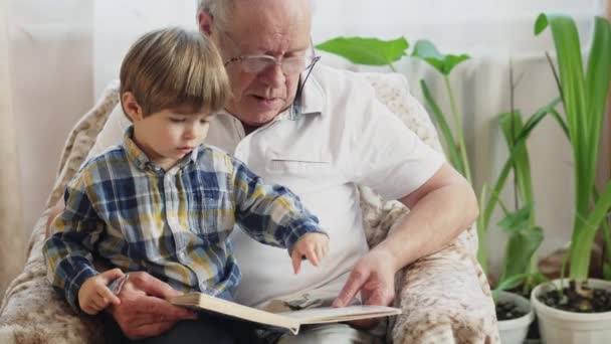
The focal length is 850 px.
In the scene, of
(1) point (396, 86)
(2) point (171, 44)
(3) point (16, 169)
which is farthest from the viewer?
(3) point (16, 169)

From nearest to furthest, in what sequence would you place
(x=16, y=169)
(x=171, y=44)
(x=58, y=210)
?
1. (x=171, y=44)
2. (x=58, y=210)
3. (x=16, y=169)

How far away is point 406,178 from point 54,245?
709 mm

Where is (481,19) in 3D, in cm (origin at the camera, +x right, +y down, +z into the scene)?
(53, -46, 254)

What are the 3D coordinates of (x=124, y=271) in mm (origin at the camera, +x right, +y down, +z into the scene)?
(-315, 172, 1471)

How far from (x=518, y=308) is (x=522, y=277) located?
0.09 m

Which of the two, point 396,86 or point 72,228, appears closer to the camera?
point 72,228

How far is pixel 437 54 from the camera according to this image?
2373 millimetres

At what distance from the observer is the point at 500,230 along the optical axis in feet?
8.85

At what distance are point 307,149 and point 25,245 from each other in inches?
47.2

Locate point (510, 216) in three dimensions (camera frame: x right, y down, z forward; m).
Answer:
(0.58, 0.13, 2.38)

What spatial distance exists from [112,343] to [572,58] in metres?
1.49

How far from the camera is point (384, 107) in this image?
179cm

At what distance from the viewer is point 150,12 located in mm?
2461

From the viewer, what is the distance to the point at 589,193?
7.96 ft

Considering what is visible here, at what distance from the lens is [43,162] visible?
2.57 meters

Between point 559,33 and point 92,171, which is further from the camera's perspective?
point 559,33

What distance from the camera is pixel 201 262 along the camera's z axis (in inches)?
57.7

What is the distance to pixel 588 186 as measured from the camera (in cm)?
242

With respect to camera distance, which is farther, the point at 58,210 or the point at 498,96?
the point at 498,96

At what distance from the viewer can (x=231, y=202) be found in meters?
1.48

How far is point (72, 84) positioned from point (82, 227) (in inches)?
45.4

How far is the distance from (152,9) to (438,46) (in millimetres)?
858
